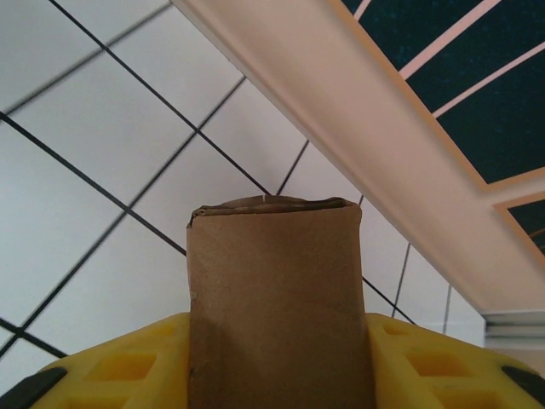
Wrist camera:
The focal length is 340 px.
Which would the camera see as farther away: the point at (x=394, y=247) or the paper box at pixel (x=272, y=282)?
The point at (x=394, y=247).
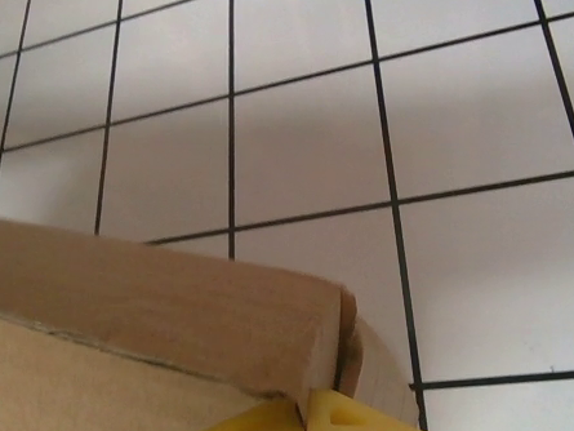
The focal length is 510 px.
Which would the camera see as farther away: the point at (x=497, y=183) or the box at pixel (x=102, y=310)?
The point at (x=497, y=183).
